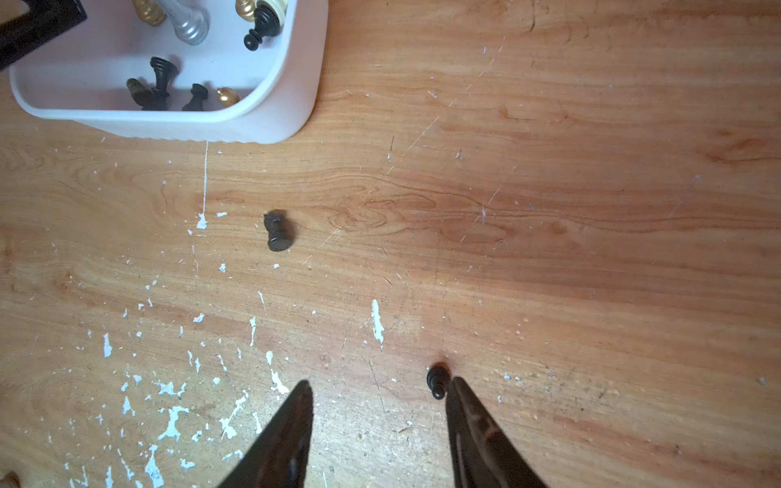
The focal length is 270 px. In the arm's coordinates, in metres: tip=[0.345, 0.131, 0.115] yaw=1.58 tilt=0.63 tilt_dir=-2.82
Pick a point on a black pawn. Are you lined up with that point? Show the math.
Black pawn: pixel (437, 381)
Spot straight below the gripper: (415, 335)
Gap right in the image ≈ 0.015 m
Gap up in the image ≈ -0.024 m
Image right, in the arm's axes = (cos(yaw), sin(yaw)) = (cos(1.58), sin(1.58)) = (-0.009, 1.000)
Image up, in the arm's axes = (-sin(yaw), cos(yaw)) = (-1.000, -0.009)
Move = gap right · image right + gap up · image up = 0.015 · (-0.009, 1.000) + (-0.024) · (-1.000, -0.009) = (0.024, 0.015) m
New position = tip + move = (0.345, 0.131) + (0.024, 0.015) = (0.369, 0.146) m
Distance to move = √(0.024² + 0.015²) = 0.028 m
Lined up (within 0.02 m)? 0.028 ≥ 0.02, so no
